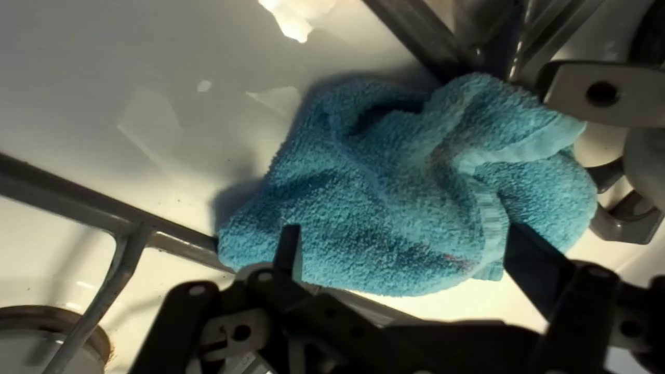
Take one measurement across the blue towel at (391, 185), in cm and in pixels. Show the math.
True size ≈ 17.4 cm
Edge pixels: (257, 188), (593, 181)
Apparent size = √((593 - 257)² + (188 - 181)²) = 336 px
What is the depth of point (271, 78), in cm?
16.7
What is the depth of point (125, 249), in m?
0.173
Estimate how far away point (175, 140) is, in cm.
16.9
